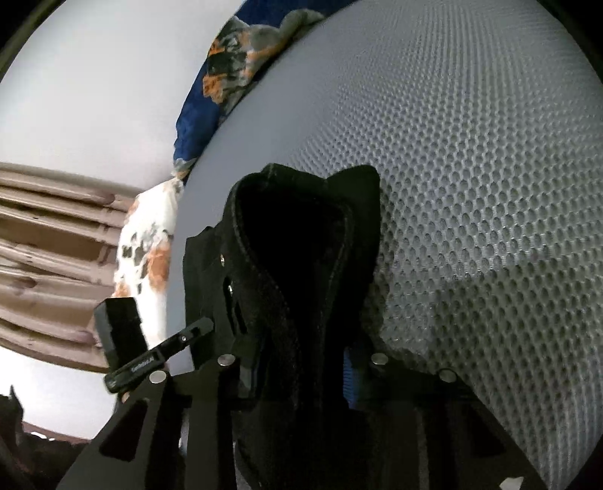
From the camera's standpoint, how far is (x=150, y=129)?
57.6 cm

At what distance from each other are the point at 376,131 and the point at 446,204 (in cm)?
7.0

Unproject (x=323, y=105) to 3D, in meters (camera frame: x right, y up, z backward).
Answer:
(0.022, 0.135, -0.178)

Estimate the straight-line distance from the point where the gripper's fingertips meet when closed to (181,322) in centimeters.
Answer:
42.8

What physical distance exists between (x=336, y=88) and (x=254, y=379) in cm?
21.9

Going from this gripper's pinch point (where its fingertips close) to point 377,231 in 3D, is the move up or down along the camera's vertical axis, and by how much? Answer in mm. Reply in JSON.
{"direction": "up", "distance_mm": 49}

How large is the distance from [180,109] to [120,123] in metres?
0.259

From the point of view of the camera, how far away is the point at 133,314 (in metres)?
0.262

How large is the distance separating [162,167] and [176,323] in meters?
0.674

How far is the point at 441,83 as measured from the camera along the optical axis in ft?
0.298

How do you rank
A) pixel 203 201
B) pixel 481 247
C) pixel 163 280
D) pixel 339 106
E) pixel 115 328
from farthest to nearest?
pixel 163 280 → pixel 203 201 → pixel 115 328 → pixel 339 106 → pixel 481 247

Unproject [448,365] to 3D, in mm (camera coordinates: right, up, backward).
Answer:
(64, -48, -76)

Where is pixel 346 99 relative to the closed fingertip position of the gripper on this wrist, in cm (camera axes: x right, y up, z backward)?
(3.7, 16.2, -2.5)

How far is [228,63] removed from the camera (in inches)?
12.37

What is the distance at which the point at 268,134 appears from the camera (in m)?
0.253

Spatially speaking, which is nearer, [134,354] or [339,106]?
[339,106]

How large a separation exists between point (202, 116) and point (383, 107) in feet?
1.581

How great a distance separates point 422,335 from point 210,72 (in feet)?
1.733

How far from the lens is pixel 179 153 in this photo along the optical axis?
577 mm

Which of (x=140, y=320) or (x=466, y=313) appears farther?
(x=140, y=320)

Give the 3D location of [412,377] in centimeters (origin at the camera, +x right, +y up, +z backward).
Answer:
(3.9, -4.2, -6.4)

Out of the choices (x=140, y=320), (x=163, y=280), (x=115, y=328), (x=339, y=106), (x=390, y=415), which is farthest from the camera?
(x=163, y=280)

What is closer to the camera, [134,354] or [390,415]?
[390,415]

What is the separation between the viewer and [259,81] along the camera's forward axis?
346 mm

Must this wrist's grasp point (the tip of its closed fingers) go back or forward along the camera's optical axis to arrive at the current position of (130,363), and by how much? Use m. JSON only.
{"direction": "forward", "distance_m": 0.035}

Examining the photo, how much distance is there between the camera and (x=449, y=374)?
0.062 metres

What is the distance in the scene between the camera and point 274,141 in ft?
0.775
